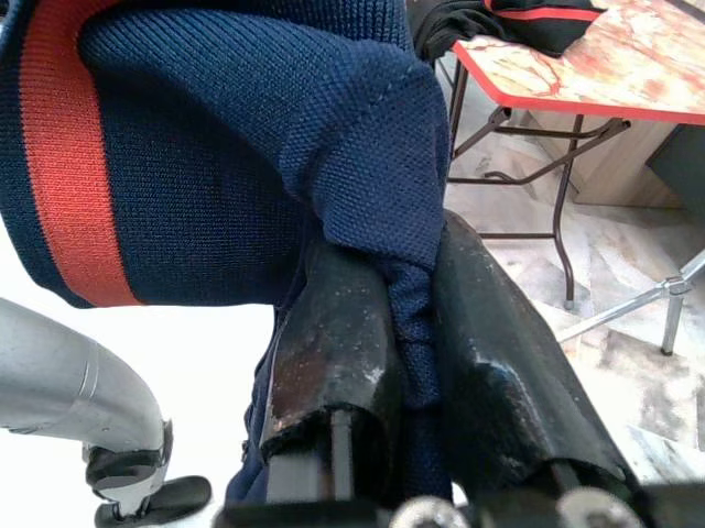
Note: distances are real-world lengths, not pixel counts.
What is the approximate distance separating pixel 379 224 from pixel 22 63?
7.3cm

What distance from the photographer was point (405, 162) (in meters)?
0.067

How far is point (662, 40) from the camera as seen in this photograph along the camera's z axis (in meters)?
0.952

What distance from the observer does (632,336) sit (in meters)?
1.281

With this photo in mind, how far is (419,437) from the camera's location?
0.213 feet

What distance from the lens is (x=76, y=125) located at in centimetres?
8.9

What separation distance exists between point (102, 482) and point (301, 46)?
55.4 cm

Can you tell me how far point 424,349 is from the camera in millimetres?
65

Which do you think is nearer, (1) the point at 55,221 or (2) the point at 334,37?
(2) the point at 334,37

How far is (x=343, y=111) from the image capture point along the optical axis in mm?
64

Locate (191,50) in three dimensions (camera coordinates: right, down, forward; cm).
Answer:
(-2.7, -3.5, 7.4)

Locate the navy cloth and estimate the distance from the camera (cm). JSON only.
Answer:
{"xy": [221, 165], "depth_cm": 9.4}

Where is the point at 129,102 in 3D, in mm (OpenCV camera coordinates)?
(-45, -32, 89)

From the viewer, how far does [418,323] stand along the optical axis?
0.067 meters

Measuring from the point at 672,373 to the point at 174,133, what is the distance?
148.7cm

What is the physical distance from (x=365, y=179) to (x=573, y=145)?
1.357 meters

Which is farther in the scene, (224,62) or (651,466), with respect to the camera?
(651,466)

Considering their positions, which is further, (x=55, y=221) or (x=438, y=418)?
(x=55, y=221)
